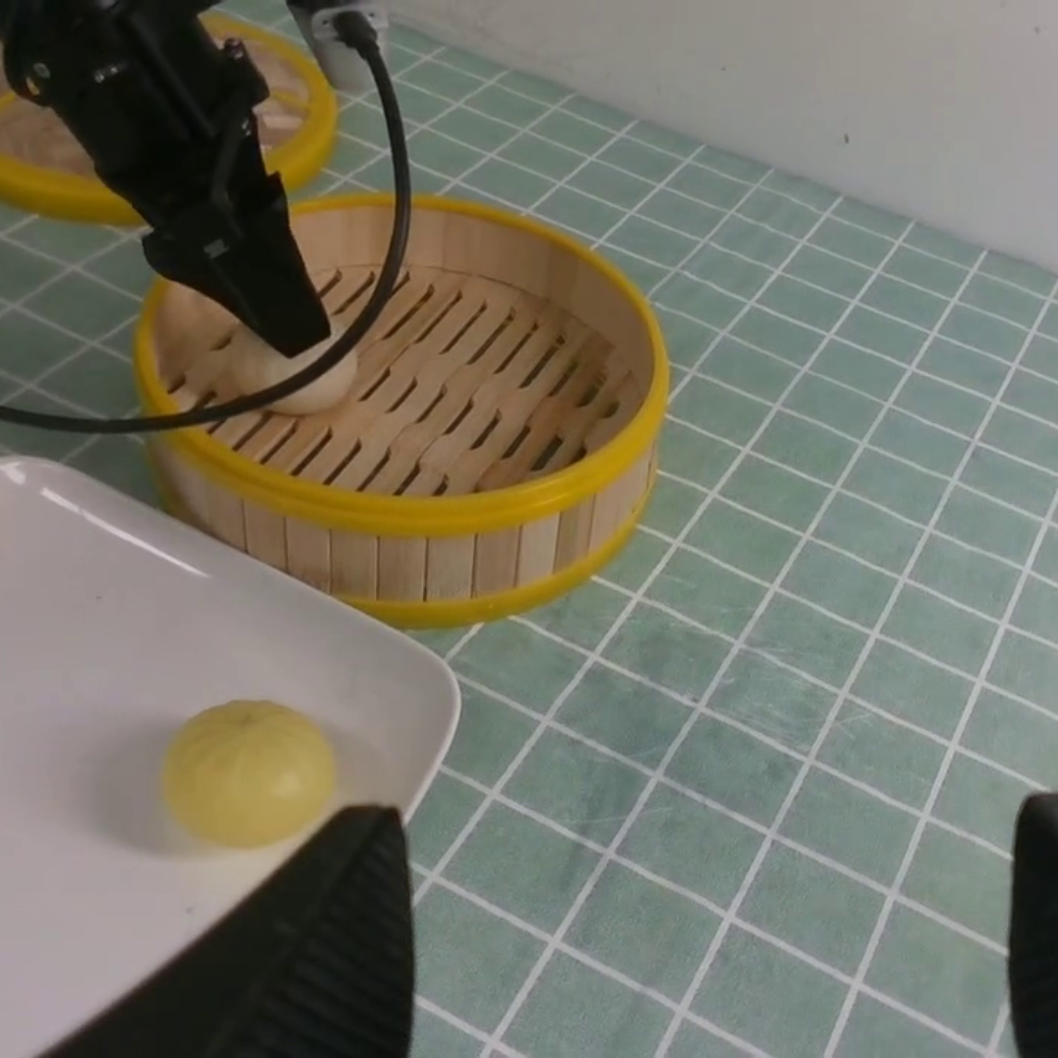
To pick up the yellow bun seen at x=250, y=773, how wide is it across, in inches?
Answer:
Approx. 2.2 in.
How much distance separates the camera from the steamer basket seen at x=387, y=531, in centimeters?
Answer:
Approx. 50.7 cm.
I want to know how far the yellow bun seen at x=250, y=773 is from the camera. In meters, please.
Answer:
Approx. 0.437 m.
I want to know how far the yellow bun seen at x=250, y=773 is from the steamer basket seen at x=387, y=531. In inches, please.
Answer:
Approx. 4.4 in.
